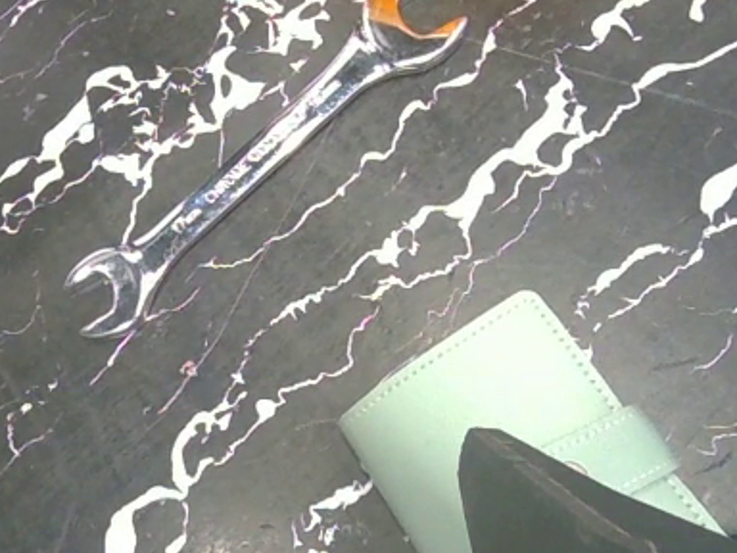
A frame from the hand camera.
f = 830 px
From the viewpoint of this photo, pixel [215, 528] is 11 in away.
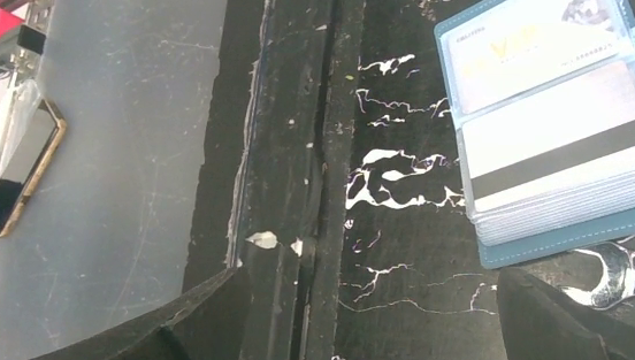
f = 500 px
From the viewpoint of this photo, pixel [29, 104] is 28 in away.
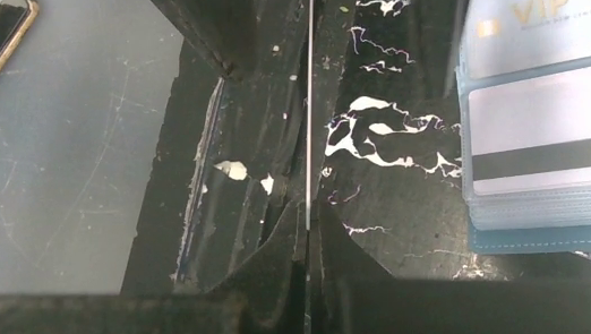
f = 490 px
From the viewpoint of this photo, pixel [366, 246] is 11 in away.
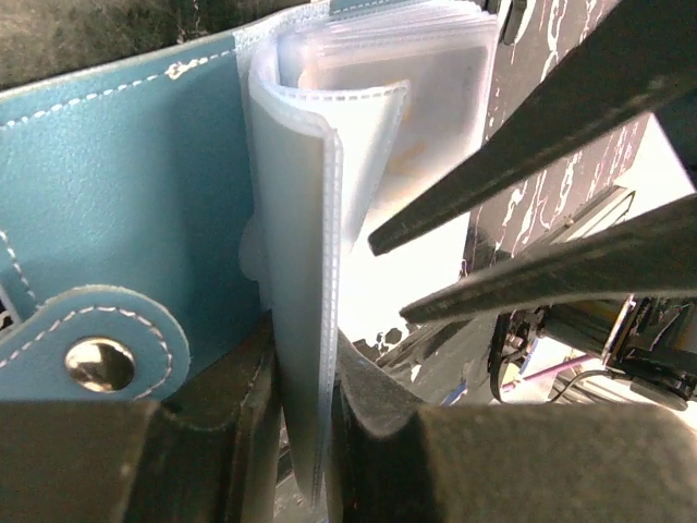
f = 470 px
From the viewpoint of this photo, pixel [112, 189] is 3 in away.
